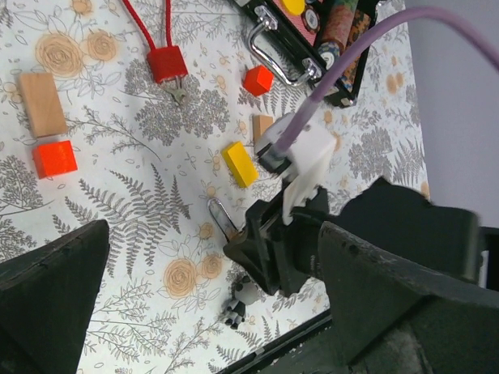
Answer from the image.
I need to know whether the yellow block at x=236, y=157 is less than 500 millimeters from the hand's fingertips. True or false?
true
